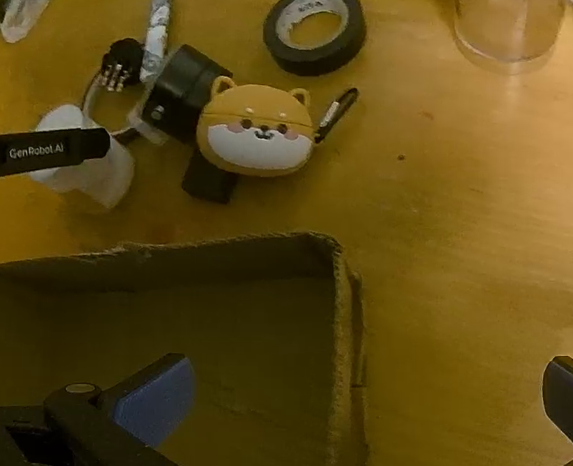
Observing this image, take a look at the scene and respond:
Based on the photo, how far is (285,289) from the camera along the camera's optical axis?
1.015 feet

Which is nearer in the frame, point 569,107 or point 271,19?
point 569,107

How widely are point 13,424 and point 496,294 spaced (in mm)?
260

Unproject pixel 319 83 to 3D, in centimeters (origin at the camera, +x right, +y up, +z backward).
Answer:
(2.1, 10.2, -35.8)

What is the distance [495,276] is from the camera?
28.3cm

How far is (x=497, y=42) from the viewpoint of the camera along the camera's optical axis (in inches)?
11.42

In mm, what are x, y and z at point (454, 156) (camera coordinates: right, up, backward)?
(101, 47, -312)

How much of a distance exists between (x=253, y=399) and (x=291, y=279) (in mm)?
73

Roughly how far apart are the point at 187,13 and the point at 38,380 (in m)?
0.309

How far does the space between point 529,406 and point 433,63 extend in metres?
0.226

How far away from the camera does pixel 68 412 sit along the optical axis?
3.24 inches

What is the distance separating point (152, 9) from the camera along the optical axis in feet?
1.367

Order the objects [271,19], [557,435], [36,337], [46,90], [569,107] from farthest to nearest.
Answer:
[46,90]
[271,19]
[36,337]
[569,107]
[557,435]

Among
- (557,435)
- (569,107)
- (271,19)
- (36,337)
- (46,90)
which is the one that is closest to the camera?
(557,435)

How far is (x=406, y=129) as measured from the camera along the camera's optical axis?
1.075 feet

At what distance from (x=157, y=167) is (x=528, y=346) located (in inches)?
10.75

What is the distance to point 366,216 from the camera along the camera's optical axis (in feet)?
1.042

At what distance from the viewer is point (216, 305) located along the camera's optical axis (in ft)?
1.055

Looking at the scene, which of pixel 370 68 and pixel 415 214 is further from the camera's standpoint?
pixel 370 68

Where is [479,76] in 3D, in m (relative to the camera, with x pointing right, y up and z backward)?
(0.124, 0.103, -0.323)

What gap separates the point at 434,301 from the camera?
0.290 m

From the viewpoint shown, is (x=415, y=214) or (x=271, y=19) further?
(x=271, y=19)

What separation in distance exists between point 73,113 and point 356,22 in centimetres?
19.8
